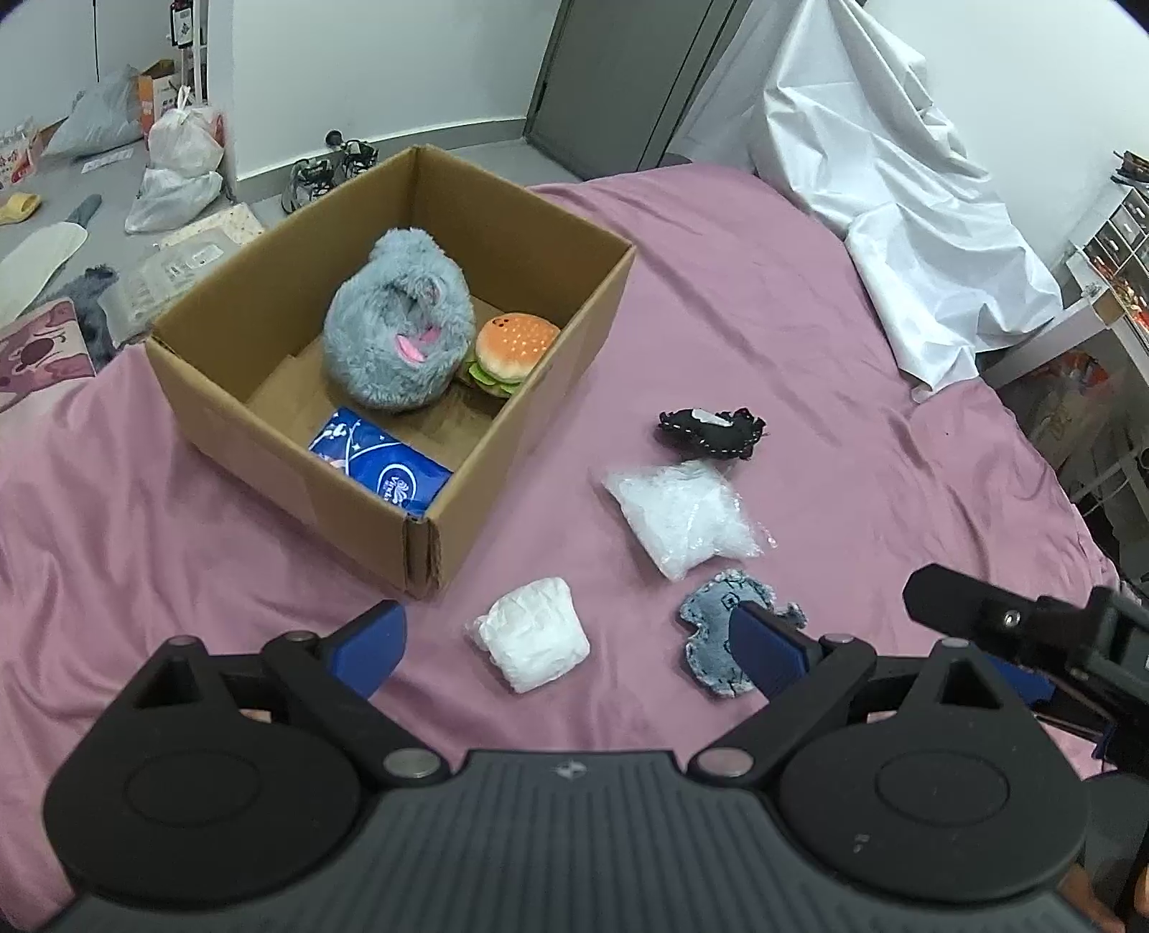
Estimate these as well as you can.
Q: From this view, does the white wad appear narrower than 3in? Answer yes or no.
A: yes
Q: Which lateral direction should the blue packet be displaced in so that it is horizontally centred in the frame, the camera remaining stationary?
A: right
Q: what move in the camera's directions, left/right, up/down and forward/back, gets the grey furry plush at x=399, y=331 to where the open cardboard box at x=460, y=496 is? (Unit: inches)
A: 1.8 to the right / 3.1 down / 2.6 back
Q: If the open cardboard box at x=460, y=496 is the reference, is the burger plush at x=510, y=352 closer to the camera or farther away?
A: farther
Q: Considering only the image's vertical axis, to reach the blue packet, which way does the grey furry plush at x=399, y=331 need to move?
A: down
